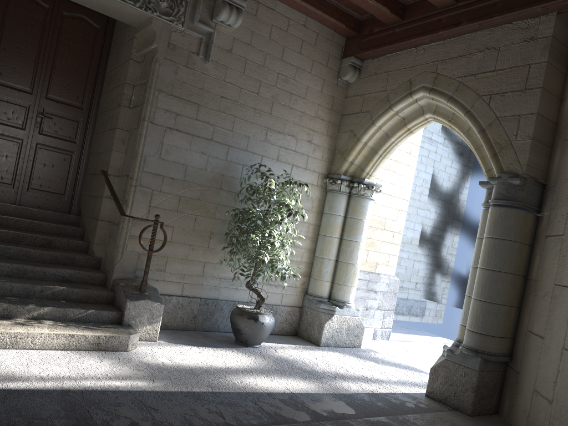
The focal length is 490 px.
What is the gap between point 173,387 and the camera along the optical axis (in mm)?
2907

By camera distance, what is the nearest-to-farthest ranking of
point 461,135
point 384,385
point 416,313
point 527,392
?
point 527,392 < point 384,385 < point 461,135 < point 416,313

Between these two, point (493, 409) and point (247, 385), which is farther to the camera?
point (493, 409)

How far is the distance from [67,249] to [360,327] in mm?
2953

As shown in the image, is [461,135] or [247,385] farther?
[461,135]

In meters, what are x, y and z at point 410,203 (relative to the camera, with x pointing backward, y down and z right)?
(-8.87, -0.58, 2.29)

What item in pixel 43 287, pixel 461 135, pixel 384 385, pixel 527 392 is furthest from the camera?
pixel 461 135

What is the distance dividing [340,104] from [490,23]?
172cm

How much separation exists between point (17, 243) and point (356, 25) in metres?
3.78

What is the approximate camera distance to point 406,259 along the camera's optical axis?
898 centimetres

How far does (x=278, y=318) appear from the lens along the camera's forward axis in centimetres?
500

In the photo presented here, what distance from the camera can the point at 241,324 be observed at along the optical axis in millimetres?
4209

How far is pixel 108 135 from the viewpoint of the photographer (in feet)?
14.6

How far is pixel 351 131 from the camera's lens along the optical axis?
16.5ft

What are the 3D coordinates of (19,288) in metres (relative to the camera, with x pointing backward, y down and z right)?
(-3.52, 0.38, -1.90)

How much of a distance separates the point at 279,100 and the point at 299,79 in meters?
0.33

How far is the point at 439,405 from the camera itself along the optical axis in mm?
3617

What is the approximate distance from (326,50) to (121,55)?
2008 millimetres

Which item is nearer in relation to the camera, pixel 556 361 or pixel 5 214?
pixel 556 361

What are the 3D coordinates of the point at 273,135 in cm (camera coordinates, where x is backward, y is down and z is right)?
(-474, -97, -10)

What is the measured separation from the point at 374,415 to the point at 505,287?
1.33 m

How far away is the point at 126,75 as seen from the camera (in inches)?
169

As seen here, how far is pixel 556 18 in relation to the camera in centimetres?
349
